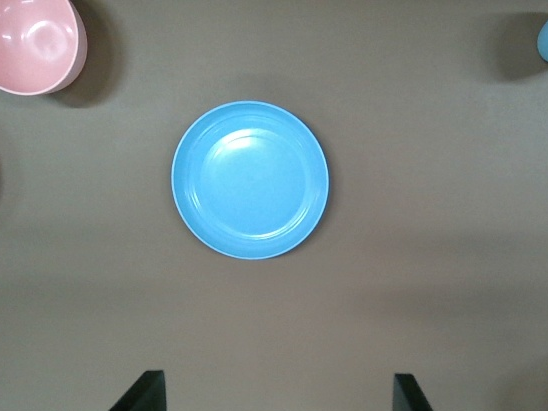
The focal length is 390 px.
Input: How much approach distance remains between the fingertips and the blue plate at pixel x=251, y=180? Roughly is fine. Write numbers in words.
Output: three hundred fifty-six millimetres
Input: What direction, left or right, puts the gripper in line with the blue plate at pixel x=251, y=180?
Output: left
